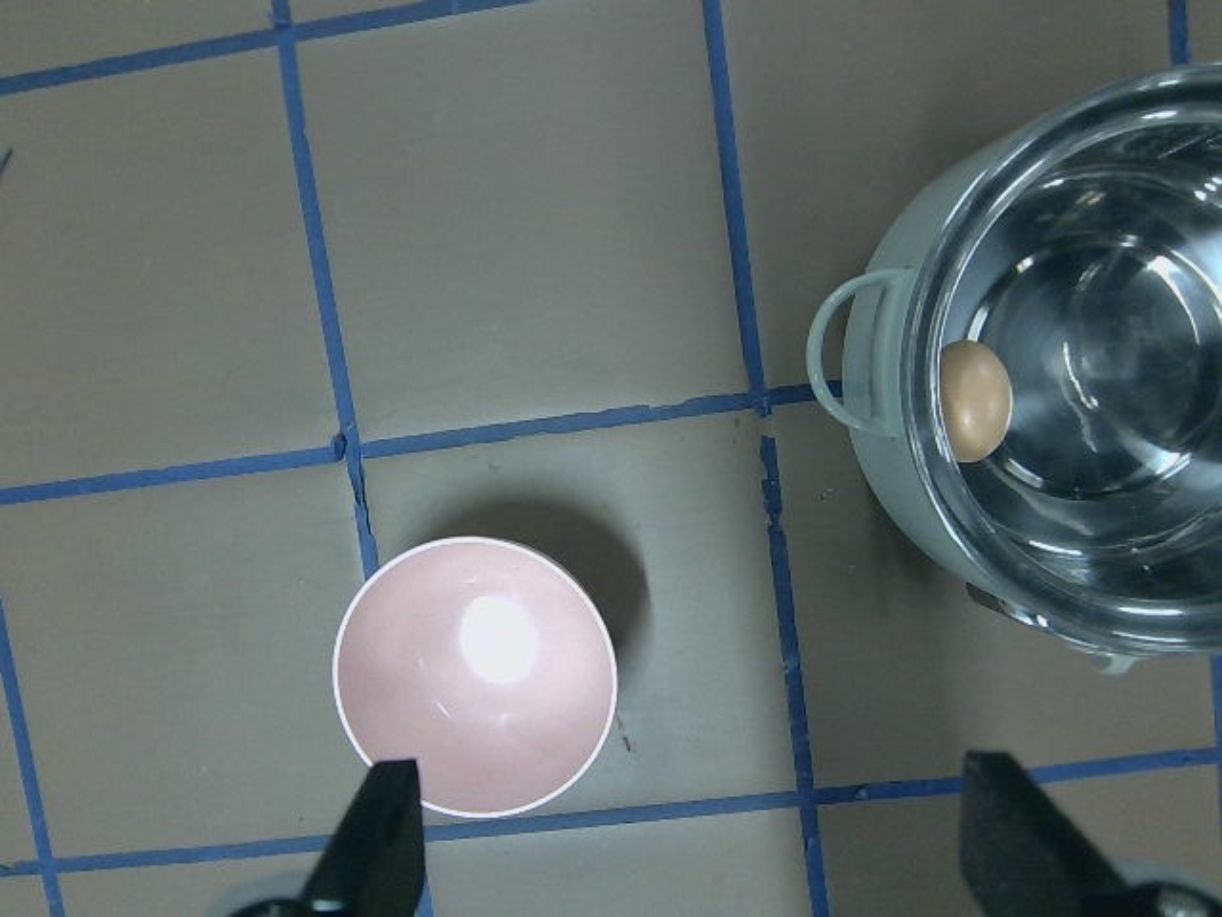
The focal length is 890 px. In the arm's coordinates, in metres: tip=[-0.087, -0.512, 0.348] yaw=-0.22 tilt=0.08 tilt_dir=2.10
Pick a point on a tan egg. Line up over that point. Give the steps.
Tan egg: pixel (974, 381)
Where the gripper would land: (677, 527)
Gap right in the picture ≈ 0.141 m
Gap up in the picture ≈ 0.079 m
Picture right, in the arm's axes = (cos(yaw), sin(yaw)) = (cos(-0.22), sin(-0.22)) = (0.976, -0.218)
Picture up, in the arm's axes = (-sin(yaw), cos(yaw)) = (0.218, 0.976)
Move = gap right * picture right + gap up * picture up = 0.141 * (0.976, -0.218) + 0.079 * (0.218, 0.976) = (0.155, 0.046) m
New position = tip + move = (-0.087, -0.512) + (0.155, 0.046) = (0.068, -0.466) m
Length of the move = sqrt(0.155^2 + 0.046^2) = 0.162 m
Lined up before the move (within 0.02 m)? 0.162 >= 0.02, so no
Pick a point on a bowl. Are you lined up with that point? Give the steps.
Bowl: pixel (472, 663)
Where the gripper would land: (677, 527)
Gap right in the picture ≈ -0.122 m
Gap up in the picture ≈ -0.079 m
Picture right, in the arm's axes = (cos(yaw), sin(yaw)) = (cos(-0.22), sin(-0.22)) = (0.976, -0.218)
Picture up, in the arm's axes = (-sin(yaw), cos(yaw)) = (0.218, 0.976)
Move = gap right * picture right + gap up * picture up = -0.122 * (0.976, -0.218) + (-0.079) * (0.218, 0.976) = (-0.136, -0.051) m
New position = tip + move = (-0.087, -0.512) + (-0.136, -0.051) = (-0.223, -0.563) m
Length of the move = sqrt((-0.136)^2 + (-0.051)^2) = 0.145 m
Lined up (within 0.02 m)? 0.145 >= 0.02, so no
